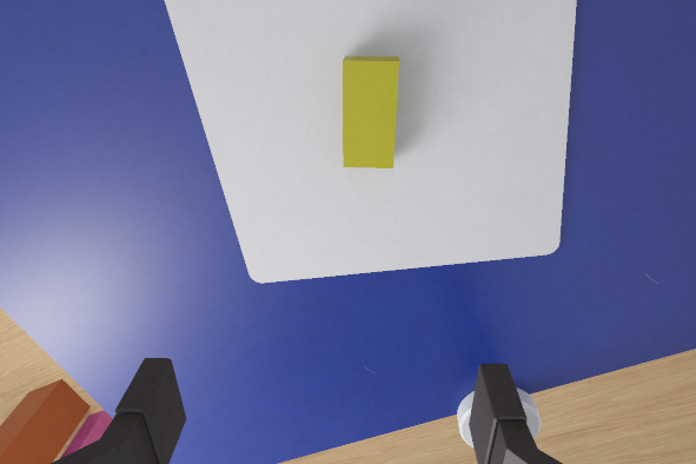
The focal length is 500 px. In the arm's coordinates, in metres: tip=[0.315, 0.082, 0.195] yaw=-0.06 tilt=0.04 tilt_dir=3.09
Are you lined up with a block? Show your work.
Block: pixel (369, 111)
Going straight down, the gripper lands at: (367, 118)
Offset right in the image ≈ 0.001 m
Offset up in the image ≈ 0.006 m
Image right, in the arm's axes = (cos(yaw), sin(yaw)) = (cos(-0.06), sin(-0.06)) = (0.998, -0.060)
Image up, in the arm's axes = (-sin(yaw), cos(yaw)) = (0.060, 0.998)
Move = offset right × image right + offset up × image up = 0.001 × (0.998, -0.060) + 0.006 × (0.060, 0.998) = (0.001, 0.006) m
Target = tip + move = (0.315, 0.082) + (0.001, 0.006) = (0.316, 0.088) m
Length of the move = √(0.001² + 0.006²) = 0.006 m
Lined up (within 0.02 m)? 0.006 < 0.02, so yes
